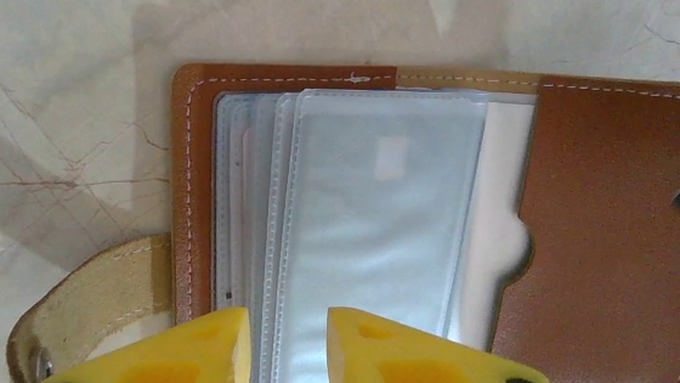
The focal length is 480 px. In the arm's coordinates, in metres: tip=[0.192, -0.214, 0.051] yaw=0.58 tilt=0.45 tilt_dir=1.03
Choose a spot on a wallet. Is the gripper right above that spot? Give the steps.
Wallet: pixel (587, 308)
Spot straight below the gripper: (243, 268)
Error right in the image ≈ 0.100 m
Error up in the image ≈ -0.025 m
Image right, in the arm's axes = (cos(yaw), sin(yaw)) = (cos(0.58), sin(0.58)) = (0.836, 0.548)
Image up, in the arm's axes = (-sin(yaw), cos(yaw)) = (-0.548, 0.836)
Move = error right × image right + error up × image up = 0.100 × (0.836, 0.548) + (-0.025) × (-0.548, 0.836) = (0.097, 0.034) m
New position = tip + move = (0.192, -0.214) + (0.097, 0.034) = (0.289, -0.180) m
Distance to move = √(0.097² + 0.034²) = 0.103 m
Lined up (within 0.02 m)? 0.103 ≥ 0.02, so no
